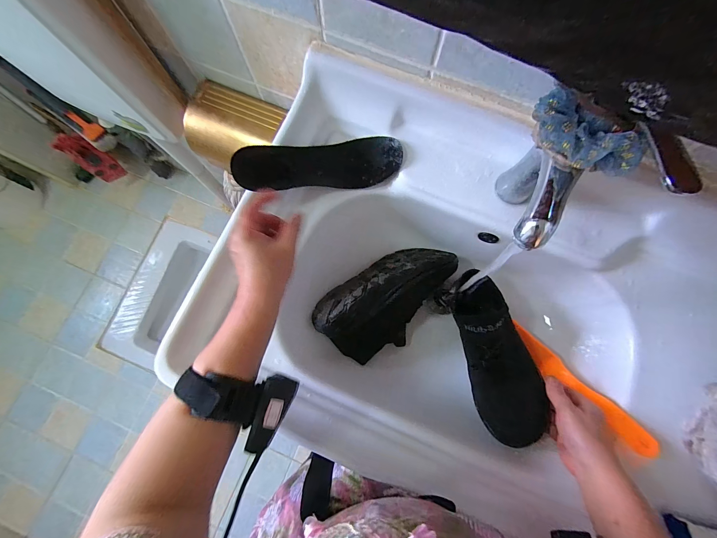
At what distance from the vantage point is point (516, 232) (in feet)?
0.964

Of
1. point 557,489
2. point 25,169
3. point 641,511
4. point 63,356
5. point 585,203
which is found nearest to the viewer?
point 641,511

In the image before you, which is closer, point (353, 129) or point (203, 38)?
point (353, 129)

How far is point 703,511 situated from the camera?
357 millimetres

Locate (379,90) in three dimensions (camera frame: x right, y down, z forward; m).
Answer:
(0.030, -0.248, 0.420)

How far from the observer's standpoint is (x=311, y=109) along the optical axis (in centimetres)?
43.6

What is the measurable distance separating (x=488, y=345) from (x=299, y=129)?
404 millimetres

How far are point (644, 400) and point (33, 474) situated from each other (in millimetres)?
1860

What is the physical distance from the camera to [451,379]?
482 millimetres

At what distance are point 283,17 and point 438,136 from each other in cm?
25.5

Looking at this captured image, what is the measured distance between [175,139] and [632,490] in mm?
948

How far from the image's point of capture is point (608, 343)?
0.433 metres

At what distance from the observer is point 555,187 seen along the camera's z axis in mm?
285

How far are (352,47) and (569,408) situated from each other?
52.8cm

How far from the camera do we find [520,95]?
0.356m

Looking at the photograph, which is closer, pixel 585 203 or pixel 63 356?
pixel 585 203

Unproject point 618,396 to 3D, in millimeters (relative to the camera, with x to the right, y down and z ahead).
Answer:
(357, 175, 415)

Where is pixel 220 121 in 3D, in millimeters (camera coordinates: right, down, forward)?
(-263, -282, 576)

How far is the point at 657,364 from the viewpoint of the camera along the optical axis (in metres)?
0.413

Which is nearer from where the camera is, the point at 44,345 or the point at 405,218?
the point at 405,218

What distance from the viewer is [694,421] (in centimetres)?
37.9

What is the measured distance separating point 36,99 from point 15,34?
1.310 ft

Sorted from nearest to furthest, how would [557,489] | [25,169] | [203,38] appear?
[557,489] → [203,38] → [25,169]
